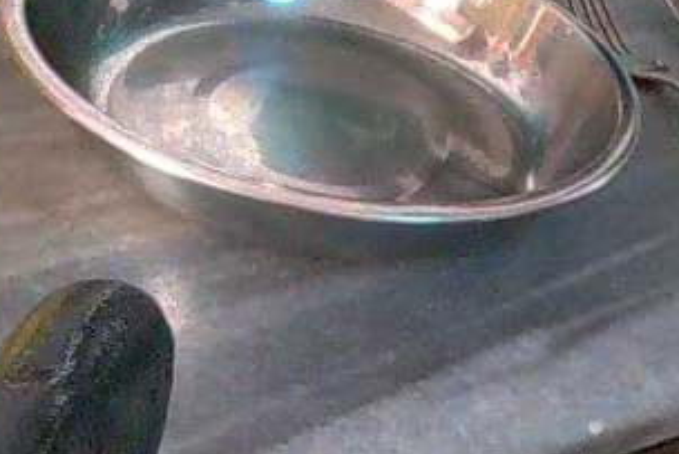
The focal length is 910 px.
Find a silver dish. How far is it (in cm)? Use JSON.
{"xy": [322, 86], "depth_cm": 26.2}
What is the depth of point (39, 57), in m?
0.199
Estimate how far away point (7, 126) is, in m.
0.217
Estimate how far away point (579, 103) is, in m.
0.262
